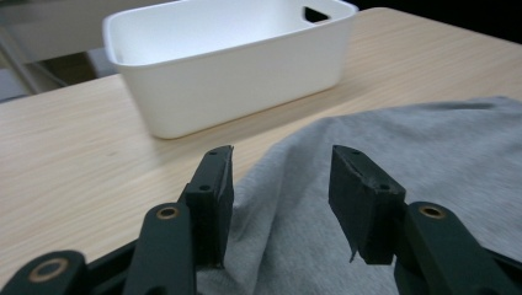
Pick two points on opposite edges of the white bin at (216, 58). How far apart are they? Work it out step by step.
True size ≈ 24.2 cm
Edges: (124, 79), (348, 34)
Apparent size = √((348 − 124)² + (79 − 34)²) = 228 px
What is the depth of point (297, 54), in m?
0.289
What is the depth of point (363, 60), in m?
0.424
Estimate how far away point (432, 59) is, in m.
0.416
